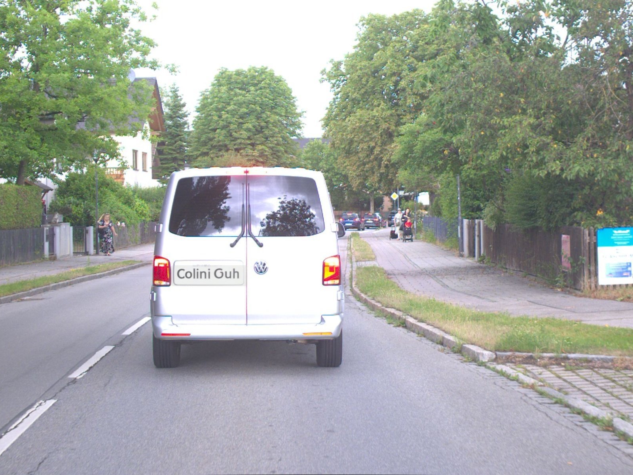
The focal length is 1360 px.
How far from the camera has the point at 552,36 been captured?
23.8 m

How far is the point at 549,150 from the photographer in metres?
22.0

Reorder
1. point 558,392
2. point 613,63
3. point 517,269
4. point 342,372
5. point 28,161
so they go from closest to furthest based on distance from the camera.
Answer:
1. point 558,392
2. point 342,372
3. point 613,63
4. point 517,269
5. point 28,161

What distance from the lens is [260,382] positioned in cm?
1249

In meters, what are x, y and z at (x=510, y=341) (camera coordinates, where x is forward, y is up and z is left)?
(14.70, -1.12, -2.10)

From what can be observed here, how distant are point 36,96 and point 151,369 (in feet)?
89.5

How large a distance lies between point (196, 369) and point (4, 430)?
12.0ft

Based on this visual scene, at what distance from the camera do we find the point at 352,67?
257 ft

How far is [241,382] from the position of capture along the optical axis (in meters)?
12.5

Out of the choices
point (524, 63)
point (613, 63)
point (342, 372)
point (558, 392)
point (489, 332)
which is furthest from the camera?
point (524, 63)

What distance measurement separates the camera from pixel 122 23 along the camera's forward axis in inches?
1650

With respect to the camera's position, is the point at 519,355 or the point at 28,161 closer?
the point at 519,355

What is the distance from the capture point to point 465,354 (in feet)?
48.7

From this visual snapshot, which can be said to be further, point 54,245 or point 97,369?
point 54,245

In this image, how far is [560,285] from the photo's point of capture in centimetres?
2378

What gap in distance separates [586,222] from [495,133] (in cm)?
212

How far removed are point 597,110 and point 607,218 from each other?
5.72 ft

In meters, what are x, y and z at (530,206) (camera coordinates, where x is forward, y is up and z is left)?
(26.03, 0.60, -4.11)

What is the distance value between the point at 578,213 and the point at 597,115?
5.42 feet

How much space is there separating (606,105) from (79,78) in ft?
64.5

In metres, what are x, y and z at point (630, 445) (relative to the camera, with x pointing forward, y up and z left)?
(8.99, -1.37, -2.08)

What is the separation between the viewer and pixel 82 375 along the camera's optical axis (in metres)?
13.2

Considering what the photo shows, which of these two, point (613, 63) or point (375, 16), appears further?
point (375, 16)
